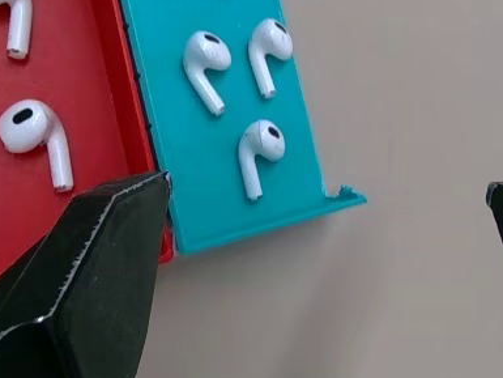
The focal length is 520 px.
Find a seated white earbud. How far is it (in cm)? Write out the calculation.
Position in the image: (30, 124)
Edges: (5, 110), (71, 163)
Apparent span = sqrt((71 - 5)^2 + (163 - 110)^2) = 85 px
True span: about 2.4 cm
Depth = focal length * true span / apparent span = 520 * 2.4 / 85 = 14.7 cm
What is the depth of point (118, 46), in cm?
15.7
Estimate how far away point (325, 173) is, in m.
0.210
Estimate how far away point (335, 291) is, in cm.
20.2
